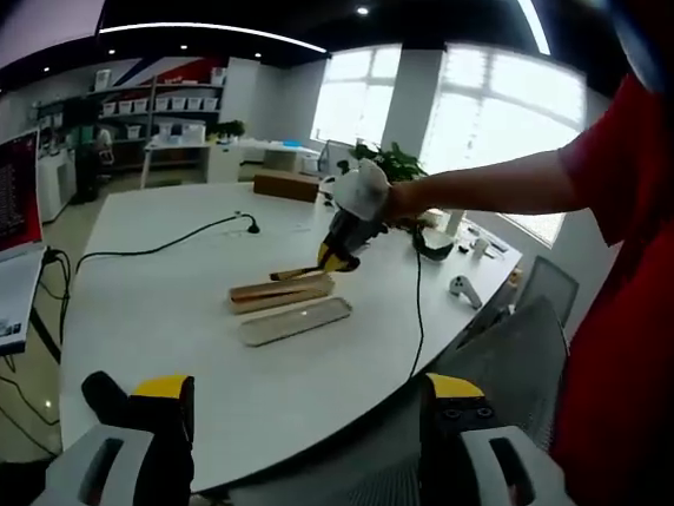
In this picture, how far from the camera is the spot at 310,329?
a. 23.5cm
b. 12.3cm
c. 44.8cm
c
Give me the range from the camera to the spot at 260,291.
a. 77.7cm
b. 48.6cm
b
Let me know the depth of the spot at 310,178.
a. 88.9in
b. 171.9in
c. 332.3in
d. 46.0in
d
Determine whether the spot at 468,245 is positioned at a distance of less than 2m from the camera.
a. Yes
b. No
a
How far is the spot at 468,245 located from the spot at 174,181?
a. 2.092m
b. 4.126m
b
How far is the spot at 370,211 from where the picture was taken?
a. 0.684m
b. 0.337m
b
